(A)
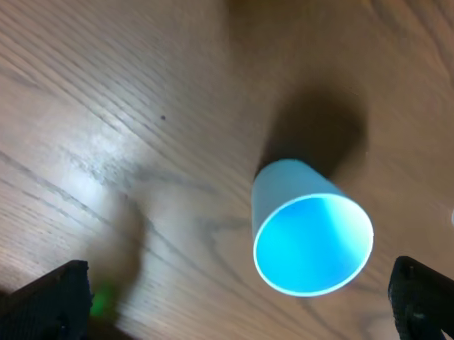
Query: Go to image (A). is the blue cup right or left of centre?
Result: right
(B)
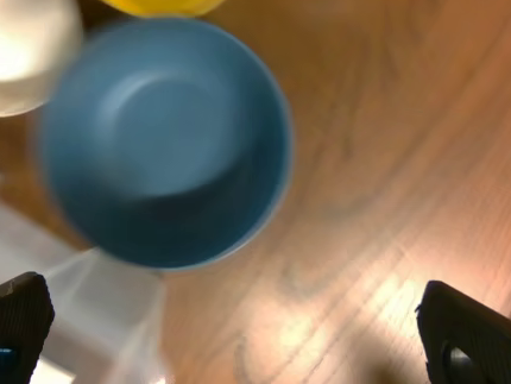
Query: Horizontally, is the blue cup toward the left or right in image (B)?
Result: left
